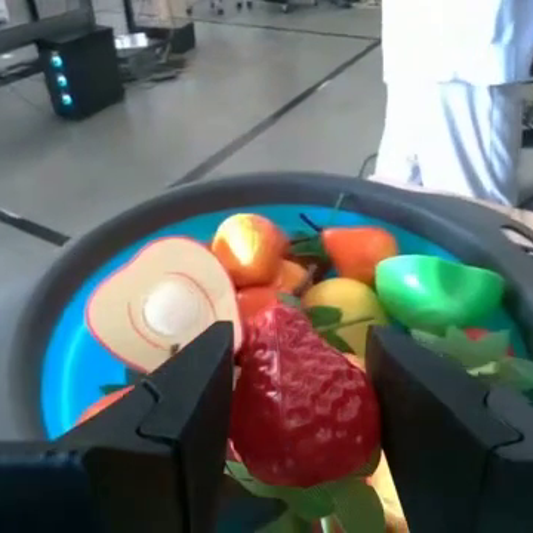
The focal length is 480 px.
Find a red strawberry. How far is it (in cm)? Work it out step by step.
Location: (304, 415)
Endpoints: (301, 486), (312, 328)
Apparent size = √((312 - 301)² + (486 - 328)²) = 158 px
Physical size ≈ 3.2 cm
Distance = focal length · physical size / apparent size = 480 · 3.2 / 158 = 9.7 cm
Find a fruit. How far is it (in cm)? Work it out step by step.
Location: (247, 245)
Endpoints: (230, 216), (273, 279)
Apparent size = √((273 - 230)² + (279 - 216)²) = 76 px
Physical size ≈ 3.5 cm
Distance = focal length · physical size / apparent size = 480 · 3.5 / 76 = 22.1 cm
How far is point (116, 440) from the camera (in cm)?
5.8
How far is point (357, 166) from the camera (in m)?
2.537
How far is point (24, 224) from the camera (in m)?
2.226
